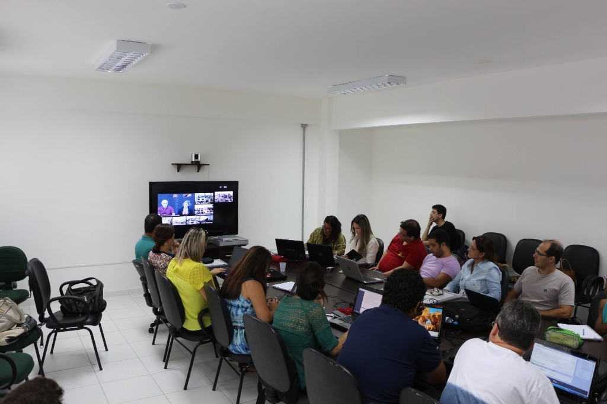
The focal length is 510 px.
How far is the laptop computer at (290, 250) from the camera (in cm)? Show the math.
Opposite edges: (276, 250), (305, 250)
Physical span ≈ 32.5 cm
Apparent span = 305 − 276 = 29 px
Distance = focal length × physical span / apparent span = 510 × 32.5 / 29 = 571.6 cm
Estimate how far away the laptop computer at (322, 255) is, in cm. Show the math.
Opposite edges: (308, 255), (333, 255)
Physical span ≈ 28.0 cm
Apparent span = 333 − 308 = 25 px
Distance = focal length × physical span / apparent span = 510 × 28.0 / 25 = 571.2 cm
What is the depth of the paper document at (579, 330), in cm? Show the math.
Opposite edges: (557, 324), (602, 339)
Physical span ≈ 31.6 cm
Apparent span = √((602 − 557)² + (339 − 324)²) = 47 px
Distance = focal length × physical span / apparent span = 510 × 31.6 / 47 = 342.9 cm
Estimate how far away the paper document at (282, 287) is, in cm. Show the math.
Opposite edges: (271, 286), (294, 286)
Physical span ≈ 21.0 cm
Apparent span = 294 − 271 = 23 px
Distance = focal length × physical span / apparent span = 510 × 21.0 / 23 = 465.7 cm
